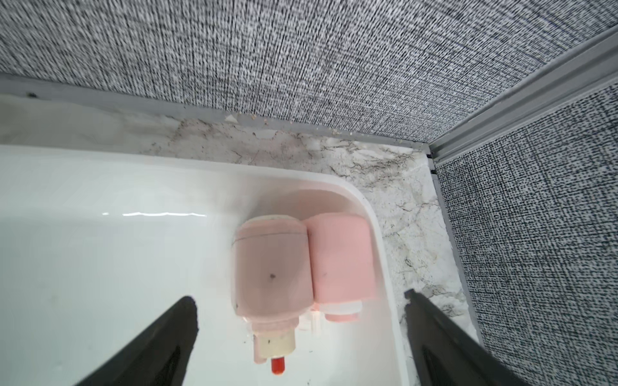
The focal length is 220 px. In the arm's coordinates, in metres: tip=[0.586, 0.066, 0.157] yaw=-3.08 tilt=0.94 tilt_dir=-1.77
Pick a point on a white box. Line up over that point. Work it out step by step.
White box: at (380, 261)
Going straight down, the gripper lands at: (277, 306)
Error right in the picture ≈ 0.095 m
Error up in the picture ≈ 0.032 m
Picture right, in the arm's axes = (cos(yaw), sin(yaw)) = (cos(-3.08), sin(-3.08)) = (-0.998, -0.062)
Picture up, in the arm's axes = (-sin(yaw), cos(yaw)) = (0.062, -0.998)
Move = error right × picture right + error up × picture up = 0.095 × (-0.998, -0.062) + 0.032 × (0.062, -0.998) = (-0.093, -0.038) m
Target = tip + move = (0.586, 0.066) + (-0.093, -0.038) = (0.493, 0.028) m
Distance to move = √((-0.093)² + (-0.038)²) = 0.100 m
Lined up to begin with (within 0.02 m)? 0.100 ≥ 0.02, so no
